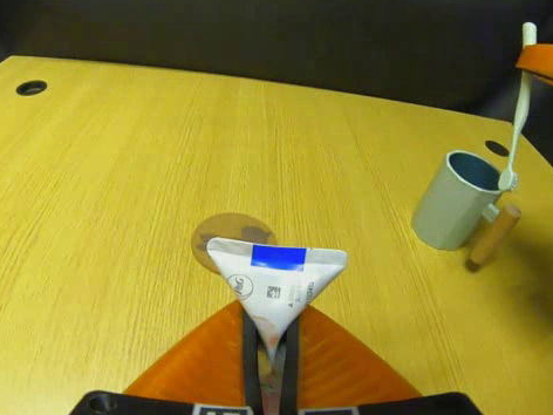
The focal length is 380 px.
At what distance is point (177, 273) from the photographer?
0.319 m

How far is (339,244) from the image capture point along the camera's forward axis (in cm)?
38.3

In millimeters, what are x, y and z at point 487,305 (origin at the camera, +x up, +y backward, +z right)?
(-128, -347, 223)

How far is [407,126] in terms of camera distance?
2.035 feet

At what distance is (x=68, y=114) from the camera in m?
0.457

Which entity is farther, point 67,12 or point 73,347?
point 67,12

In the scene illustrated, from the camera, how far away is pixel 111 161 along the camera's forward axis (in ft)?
1.345

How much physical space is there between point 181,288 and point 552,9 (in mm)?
844

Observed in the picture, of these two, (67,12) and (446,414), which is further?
(67,12)

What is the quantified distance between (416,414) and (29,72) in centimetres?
72.2

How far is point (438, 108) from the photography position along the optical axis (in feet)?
2.296

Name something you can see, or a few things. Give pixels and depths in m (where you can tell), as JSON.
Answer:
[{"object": "cup", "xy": [455, 197], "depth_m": 0.352}, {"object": "toothpaste", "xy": [278, 283], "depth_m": 0.134}, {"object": "toothbrush", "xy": [521, 109]}]

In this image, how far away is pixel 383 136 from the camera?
57.7 centimetres

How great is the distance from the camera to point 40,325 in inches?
9.63

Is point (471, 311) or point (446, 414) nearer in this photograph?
point (446, 414)

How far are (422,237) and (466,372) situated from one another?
183 mm

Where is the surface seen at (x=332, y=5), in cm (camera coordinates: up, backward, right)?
(36.7, -51.9, 9.2)

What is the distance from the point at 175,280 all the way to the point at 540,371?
38.2 cm
